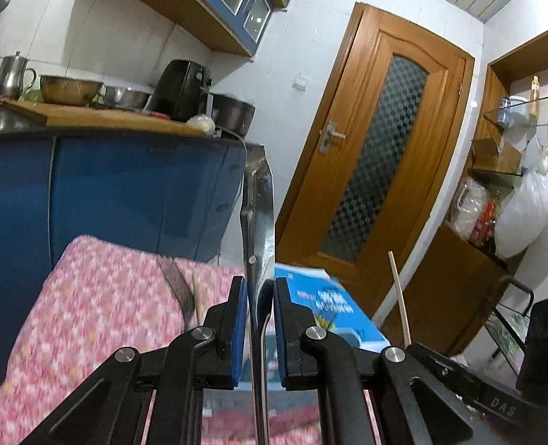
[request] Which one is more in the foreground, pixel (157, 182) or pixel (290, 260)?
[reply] Pixel (157, 182).
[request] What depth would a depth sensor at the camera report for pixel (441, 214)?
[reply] ~129cm.
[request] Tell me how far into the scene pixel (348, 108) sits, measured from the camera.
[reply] ~124cm.
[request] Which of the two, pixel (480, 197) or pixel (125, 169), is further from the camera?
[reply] Pixel (480, 197).
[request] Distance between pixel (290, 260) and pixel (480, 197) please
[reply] ~116cm.
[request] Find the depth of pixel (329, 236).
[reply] ~148cm.
